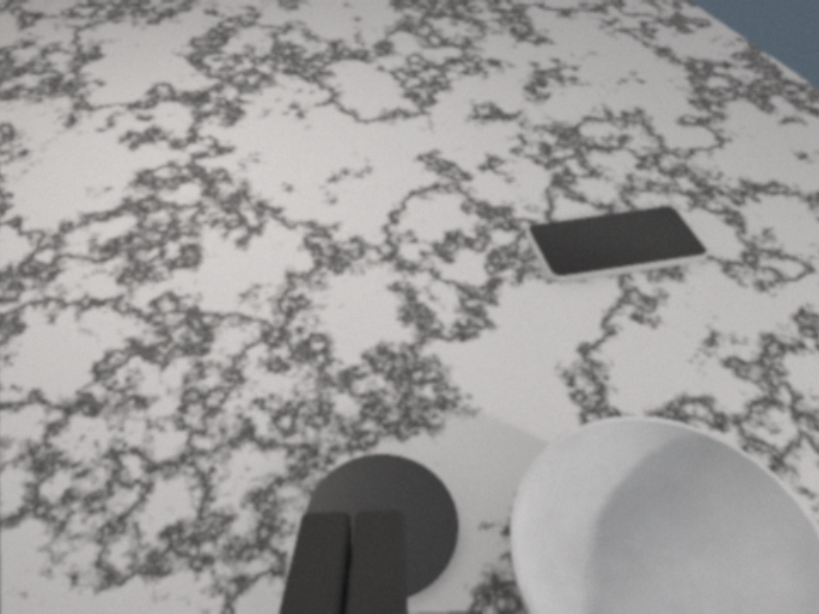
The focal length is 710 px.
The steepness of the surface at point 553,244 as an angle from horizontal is 0 degrees.
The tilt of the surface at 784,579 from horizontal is 57 degrees.
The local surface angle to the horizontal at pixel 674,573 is 0 degrees.
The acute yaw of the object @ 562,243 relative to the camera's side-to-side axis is 14 degrees.
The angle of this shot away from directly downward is 43 degrees.
